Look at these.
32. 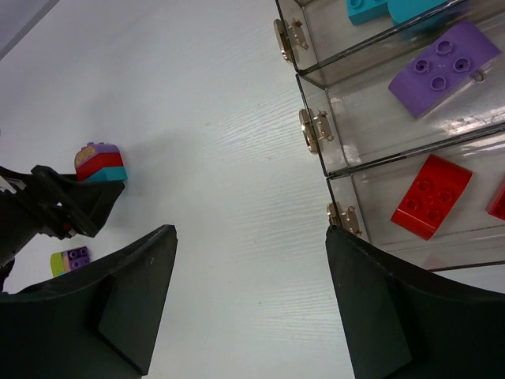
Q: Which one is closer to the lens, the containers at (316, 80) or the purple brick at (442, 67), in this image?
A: The purple brick.
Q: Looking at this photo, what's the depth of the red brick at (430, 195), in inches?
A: 9.0 inches.
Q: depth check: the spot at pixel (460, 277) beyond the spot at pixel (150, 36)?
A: Nope.
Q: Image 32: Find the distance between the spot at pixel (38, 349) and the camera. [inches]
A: 2.3 inches.
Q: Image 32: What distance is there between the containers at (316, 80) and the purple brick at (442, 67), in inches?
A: 3.5 inches.
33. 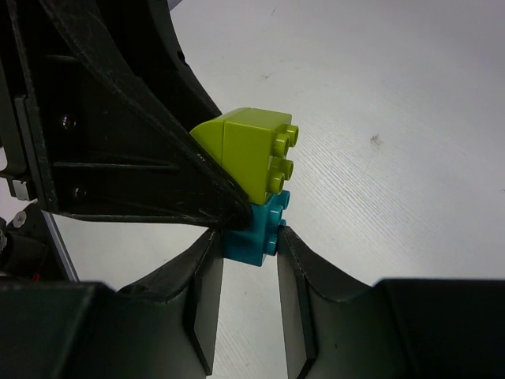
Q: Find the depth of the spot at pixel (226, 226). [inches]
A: 5.1 inches.
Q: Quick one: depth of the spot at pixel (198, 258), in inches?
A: 3.9 inches.
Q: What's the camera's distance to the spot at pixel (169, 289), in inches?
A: 3.0 inches.
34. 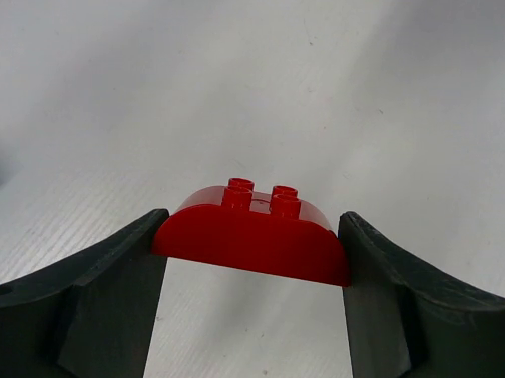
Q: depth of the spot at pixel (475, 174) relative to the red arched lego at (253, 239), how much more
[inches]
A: 5.8 inches.
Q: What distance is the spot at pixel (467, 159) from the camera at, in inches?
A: 10.5 inches.
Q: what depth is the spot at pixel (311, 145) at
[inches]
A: 10.1 inches.
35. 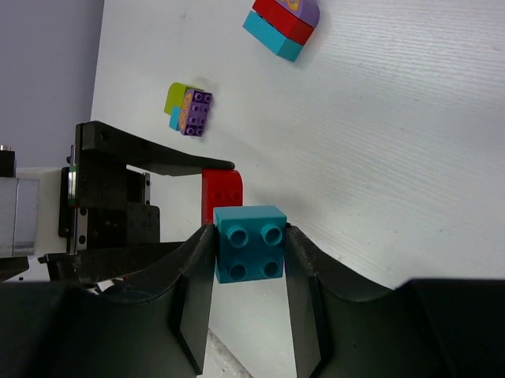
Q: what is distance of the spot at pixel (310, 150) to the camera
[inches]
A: 13.0 inches.
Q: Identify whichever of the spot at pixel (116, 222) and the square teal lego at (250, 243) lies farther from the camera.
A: The spot at pixel (116, 222).
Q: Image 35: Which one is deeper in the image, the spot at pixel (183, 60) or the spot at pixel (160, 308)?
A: The spot at pixel (183, 60).
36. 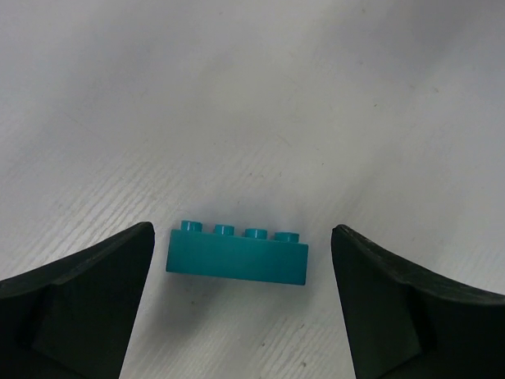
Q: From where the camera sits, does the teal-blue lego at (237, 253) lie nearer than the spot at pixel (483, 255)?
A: Yep.
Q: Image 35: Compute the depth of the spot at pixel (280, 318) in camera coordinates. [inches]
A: 14.5 inches.
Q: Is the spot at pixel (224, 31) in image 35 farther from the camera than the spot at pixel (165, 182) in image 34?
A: Yep.
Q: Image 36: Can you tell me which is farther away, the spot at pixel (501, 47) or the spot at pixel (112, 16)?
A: The spot at pixel (501, 47).
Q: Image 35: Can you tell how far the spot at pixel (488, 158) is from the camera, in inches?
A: 9.0 inches.
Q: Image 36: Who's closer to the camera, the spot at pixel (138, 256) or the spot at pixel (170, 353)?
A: The spot at pixel (138, 256).
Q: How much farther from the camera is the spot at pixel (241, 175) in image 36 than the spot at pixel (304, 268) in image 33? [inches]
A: 3.6 inches.
